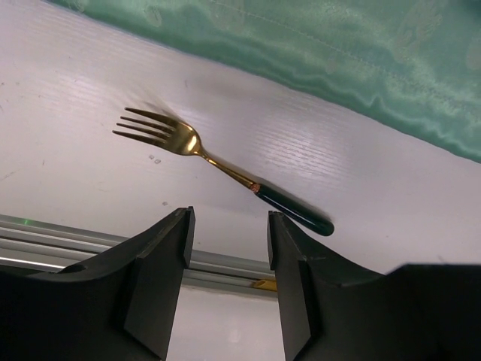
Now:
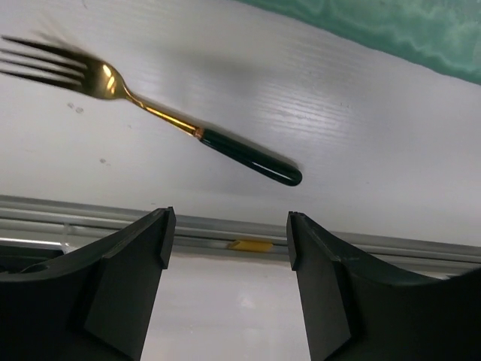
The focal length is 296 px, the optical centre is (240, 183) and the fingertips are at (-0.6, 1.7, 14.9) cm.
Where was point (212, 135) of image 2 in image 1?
[266, 190]
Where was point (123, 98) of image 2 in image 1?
[197, 155]
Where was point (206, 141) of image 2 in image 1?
[260, 195]
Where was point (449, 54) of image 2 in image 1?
[464, 142]
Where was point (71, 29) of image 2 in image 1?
[172, 102]
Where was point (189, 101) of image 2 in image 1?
[249, 160]
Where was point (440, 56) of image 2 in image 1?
[458, 143]
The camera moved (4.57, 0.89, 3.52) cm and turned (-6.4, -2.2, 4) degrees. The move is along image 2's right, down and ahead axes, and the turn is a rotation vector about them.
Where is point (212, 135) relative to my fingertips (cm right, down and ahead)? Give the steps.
In image 1: (266, 190)
Lens distortion: small
Without the rotation = (266, 190) rotated by (6.4, 2.2, -4) degrees = (277, 155)
Disparity in x = 277 - 212 = 65 px
Pixels from centre = 277 - 240 = 37 px
Depth = (focal length · move right - pixels from centre · move ahead) / disparity = (296 · 4.57 - 37 · 3.52) / 65 = (1352.72 - 130.24) / 65 = 1222.48 / 65 = 18.8 cm
Right of the camera = (x - centre x) · depth / focal length = (212 - 240) · 18.8 / 296 = -1.8 cm
Down from the camera = (y - centre y) · depth / focal length = (135 - 183) · 18.8 / 296 = -3.0 cm
From the fingertips = (right, down, depth) - fingertips = (-1.8, -3.0, 18.8) - (-0.6, 1.7, 14.9) = (-1.2, -4.7, 3.9) cm
Between the fingers? no
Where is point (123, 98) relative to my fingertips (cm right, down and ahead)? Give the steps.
In image 1: (197, 155)
Lens distortion: small
Without the rotation = (197, 155) rotated by (6.4, 2.2, -4) degrees = (205, 124)
Disparity in x = 205 - 123 = 82 px
Pixels from centre = 205 - 240 = -35 px
Depth = (focal length · move right - pixels from centre · move ahead) / disparity = (296 · 4.57 - (-35) · 3.52) / 82 = (1352.72 - (-123.2)) / 82 = 1475.92 / 82 = 18.0 cm
Right of the camera = (x - centre x) · depth / focal length = (123 - 240) · 18.0 / 296 = -7.1 cm
Down from the camera = (y - centre y) · depth / focal length = (98 - 183) · 18.0 / 296 = -5.2 cm
From the fingertips = (right, down, depth) - fingertips = (-7.1, -5.2, 18.0) - (-0.6, 1.7, 14.9) = (-6.5, -6.9, 3.1) cm
Between the fingers? no
